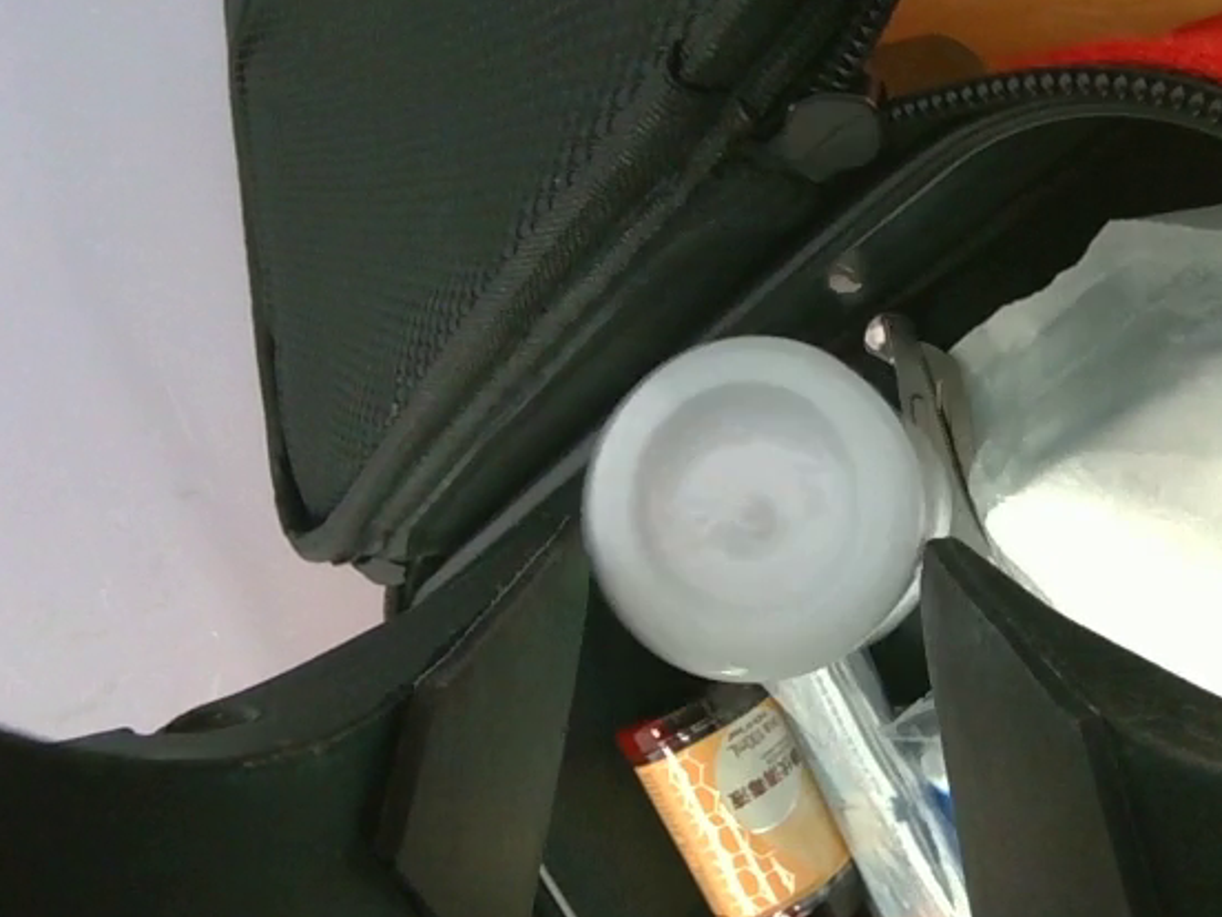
<question>the white bottle at column 762, row 519 broader than 30 mm
Options: Yes | No</question>
<answer>Yes</answer>
